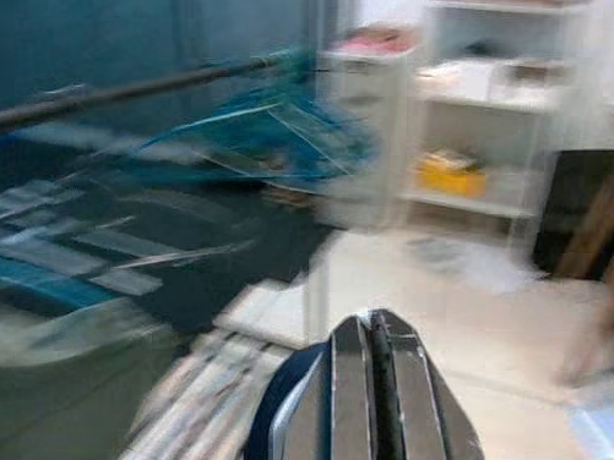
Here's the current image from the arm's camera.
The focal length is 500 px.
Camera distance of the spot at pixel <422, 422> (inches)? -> 2.9 in
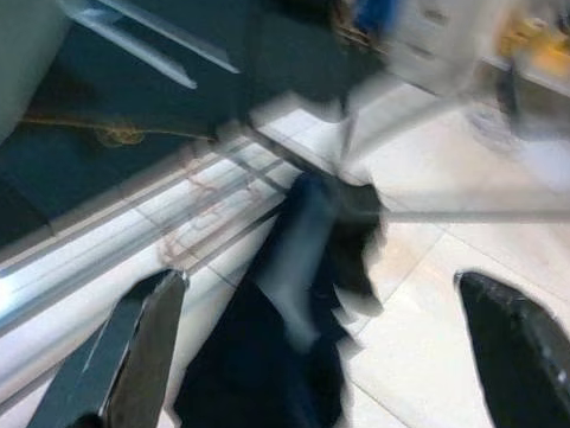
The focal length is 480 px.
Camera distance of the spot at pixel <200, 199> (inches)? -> 48.3 in
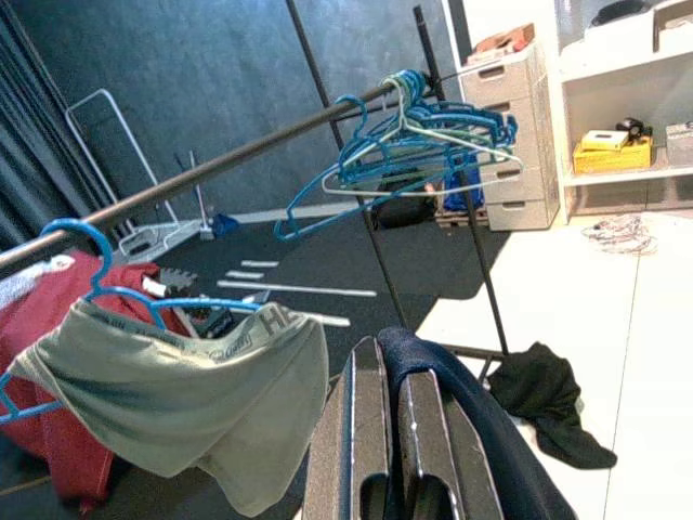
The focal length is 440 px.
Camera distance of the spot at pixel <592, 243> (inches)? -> 69.2 in
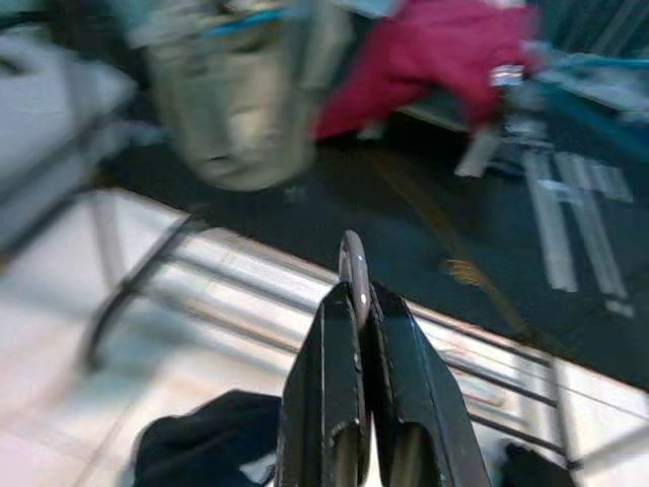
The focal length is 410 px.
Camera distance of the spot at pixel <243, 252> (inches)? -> 45.7 in
